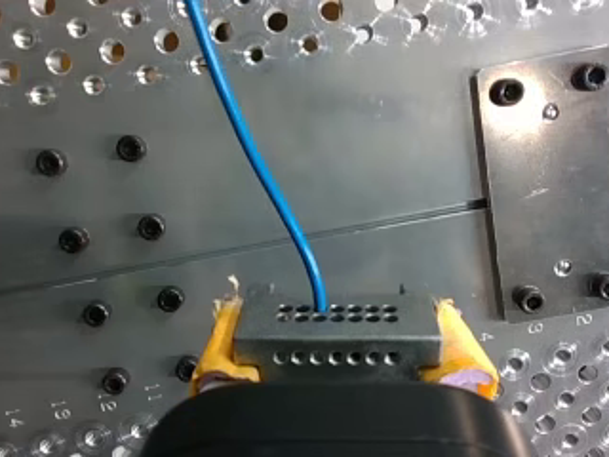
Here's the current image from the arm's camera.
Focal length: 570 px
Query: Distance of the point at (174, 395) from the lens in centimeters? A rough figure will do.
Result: 24 cm
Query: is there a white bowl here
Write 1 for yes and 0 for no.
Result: 0
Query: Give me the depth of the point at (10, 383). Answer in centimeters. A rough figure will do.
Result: 24 cm
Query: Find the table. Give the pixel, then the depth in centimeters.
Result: (379, 172), 22 cm
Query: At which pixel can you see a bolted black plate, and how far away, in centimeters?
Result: (550, 179), 22 cm
